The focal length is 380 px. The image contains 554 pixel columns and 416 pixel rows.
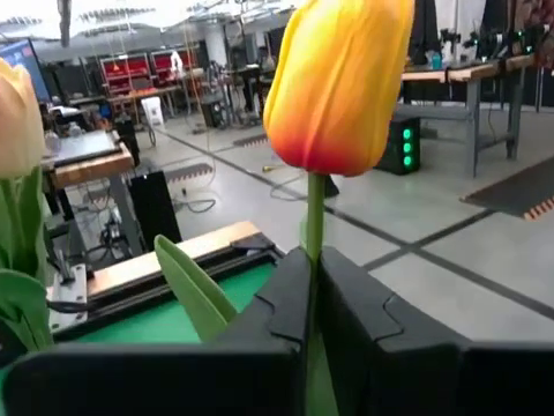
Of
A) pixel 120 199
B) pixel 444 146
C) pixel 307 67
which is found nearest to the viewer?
pixel 307 67

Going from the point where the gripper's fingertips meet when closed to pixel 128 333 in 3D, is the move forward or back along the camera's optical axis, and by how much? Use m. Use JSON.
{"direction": "forward", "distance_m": 0.384}

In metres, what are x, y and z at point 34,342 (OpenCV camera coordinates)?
(-0.152, 0.084, 0.230)

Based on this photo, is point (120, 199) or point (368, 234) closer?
point (120, 199)

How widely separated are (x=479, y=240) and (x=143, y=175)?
201.6 centimetres

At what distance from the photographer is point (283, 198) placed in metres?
3.080

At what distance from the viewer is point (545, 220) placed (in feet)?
7.206

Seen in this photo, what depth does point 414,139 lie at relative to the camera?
3.170 m

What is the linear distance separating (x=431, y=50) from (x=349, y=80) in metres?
3.841

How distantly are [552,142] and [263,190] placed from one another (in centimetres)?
259.1

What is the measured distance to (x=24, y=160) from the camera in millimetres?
150

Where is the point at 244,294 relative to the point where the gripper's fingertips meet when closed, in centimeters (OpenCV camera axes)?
(-5.6, 10.5, 42.5)

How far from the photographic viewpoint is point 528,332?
1460 mm

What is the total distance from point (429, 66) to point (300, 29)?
135.63 inches

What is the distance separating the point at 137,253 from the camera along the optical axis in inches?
71.73

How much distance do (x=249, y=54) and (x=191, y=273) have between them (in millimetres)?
5801

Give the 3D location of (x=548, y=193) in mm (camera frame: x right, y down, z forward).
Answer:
(1791, -95, 2486)

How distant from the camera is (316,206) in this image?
0.100 meters

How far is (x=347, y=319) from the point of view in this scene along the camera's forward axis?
0.073 meters

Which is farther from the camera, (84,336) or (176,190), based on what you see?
(176,190)

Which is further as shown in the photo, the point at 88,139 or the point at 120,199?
the point at 88,139

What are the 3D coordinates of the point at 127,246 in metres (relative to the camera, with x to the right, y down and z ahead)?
(-0.805, 0.208, 1.997)

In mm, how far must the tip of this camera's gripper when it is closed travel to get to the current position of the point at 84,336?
498

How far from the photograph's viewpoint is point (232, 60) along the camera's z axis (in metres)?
5.413

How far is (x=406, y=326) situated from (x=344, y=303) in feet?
0.045

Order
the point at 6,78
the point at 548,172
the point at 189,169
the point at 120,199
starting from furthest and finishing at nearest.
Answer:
1. the point at 189,169
2. the point at 548,172
3. the point at 120,199
4. the point at 6,78

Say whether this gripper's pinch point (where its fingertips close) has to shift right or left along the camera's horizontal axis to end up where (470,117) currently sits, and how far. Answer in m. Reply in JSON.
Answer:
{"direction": "right", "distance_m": 1.428}
